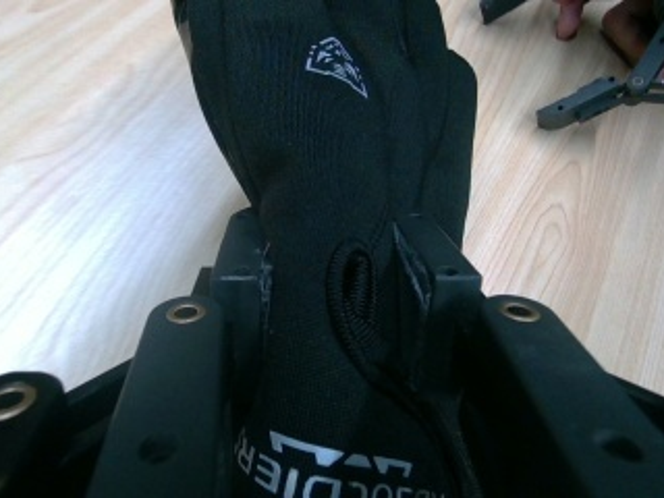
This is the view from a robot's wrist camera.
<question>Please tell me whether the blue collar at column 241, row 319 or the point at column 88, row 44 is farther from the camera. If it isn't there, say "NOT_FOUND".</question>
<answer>NOT_FOUND</answer>
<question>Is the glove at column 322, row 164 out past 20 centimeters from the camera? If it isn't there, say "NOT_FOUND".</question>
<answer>no</answer>
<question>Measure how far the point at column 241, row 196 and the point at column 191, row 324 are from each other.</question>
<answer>15.1 centimeters</answer>
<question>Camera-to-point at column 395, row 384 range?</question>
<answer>9.1 centimeters</answer>
